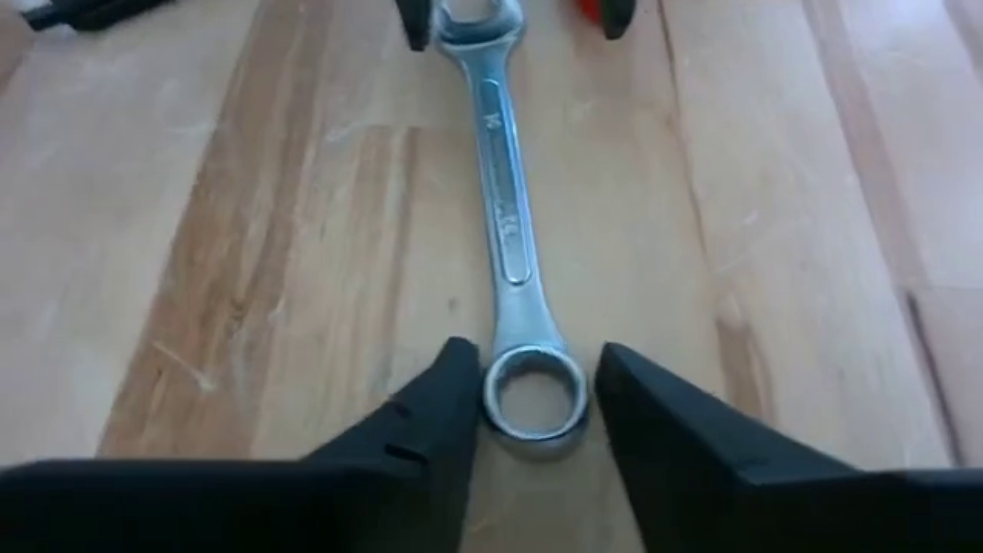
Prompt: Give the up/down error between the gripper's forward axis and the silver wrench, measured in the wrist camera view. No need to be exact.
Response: 7 cm up

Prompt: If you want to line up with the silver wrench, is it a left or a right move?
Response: left

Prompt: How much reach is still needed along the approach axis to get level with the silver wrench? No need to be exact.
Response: approx. 3 cm

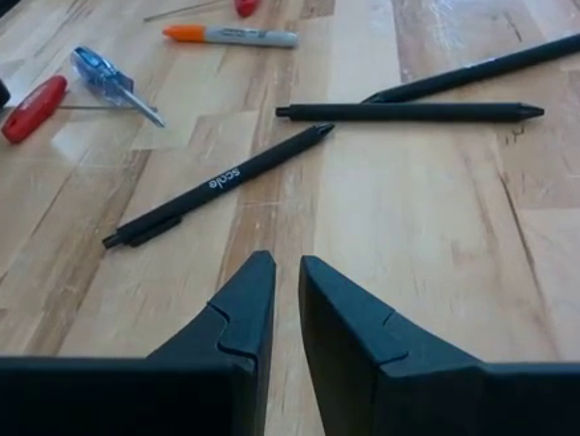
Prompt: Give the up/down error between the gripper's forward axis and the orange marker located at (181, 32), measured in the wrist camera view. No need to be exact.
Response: 7 cm up

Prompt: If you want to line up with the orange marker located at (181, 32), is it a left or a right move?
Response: left

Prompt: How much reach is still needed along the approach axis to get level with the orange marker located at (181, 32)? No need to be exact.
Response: approx. 32 cm

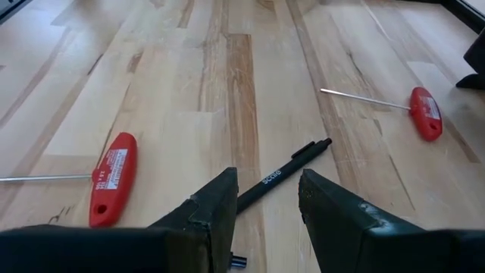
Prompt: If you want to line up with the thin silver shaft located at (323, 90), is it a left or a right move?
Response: right

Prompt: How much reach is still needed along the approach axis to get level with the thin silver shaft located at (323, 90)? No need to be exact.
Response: approx. 19 cm

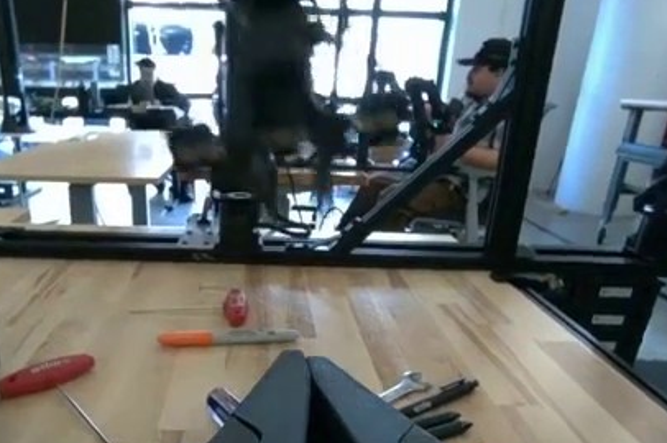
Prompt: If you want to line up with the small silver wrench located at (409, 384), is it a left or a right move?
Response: right

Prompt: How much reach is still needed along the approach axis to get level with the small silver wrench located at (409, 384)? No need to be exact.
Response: approx. 31 cm

